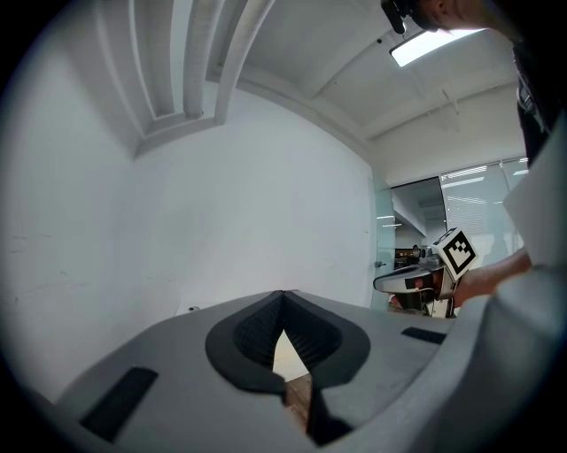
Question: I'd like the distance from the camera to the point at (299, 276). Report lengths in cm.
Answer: 105.7 centimetres

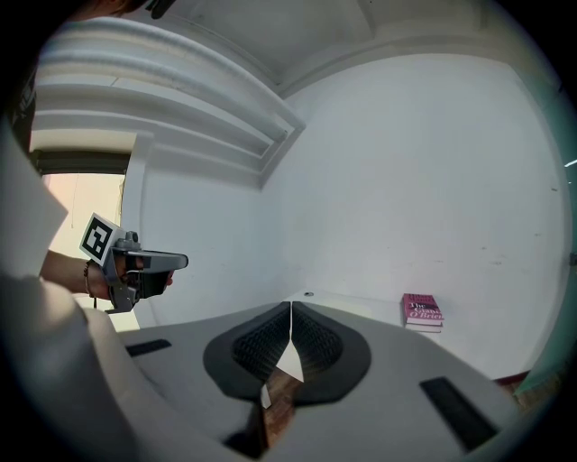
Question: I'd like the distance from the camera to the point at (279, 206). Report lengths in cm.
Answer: 114.5 centimetres

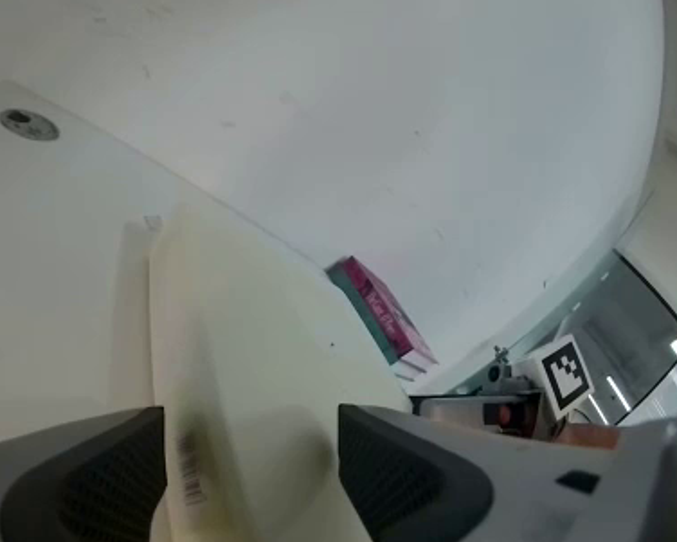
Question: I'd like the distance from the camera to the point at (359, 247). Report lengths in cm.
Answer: 60.9 centimetres

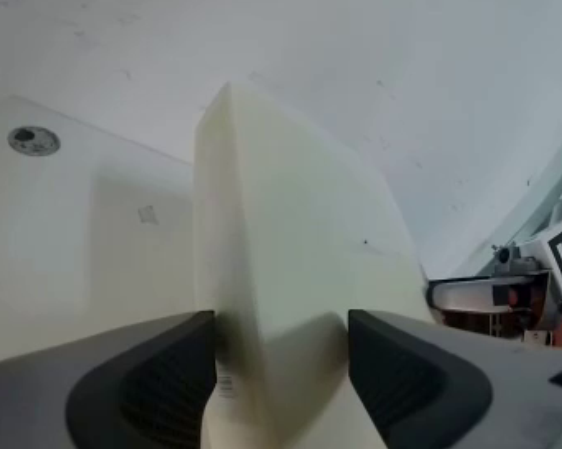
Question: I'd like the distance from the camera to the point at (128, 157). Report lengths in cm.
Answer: 33.2 centimetres

